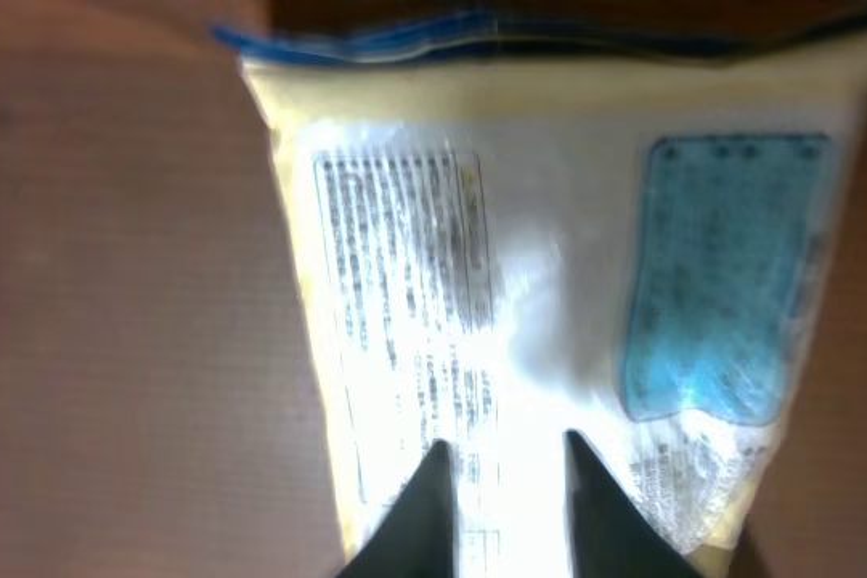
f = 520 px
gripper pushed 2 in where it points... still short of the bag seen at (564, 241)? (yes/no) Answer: yes
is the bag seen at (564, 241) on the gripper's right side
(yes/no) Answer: yes
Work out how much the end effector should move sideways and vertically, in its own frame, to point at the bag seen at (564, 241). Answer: right by 0.7 in; up by 0.9 in
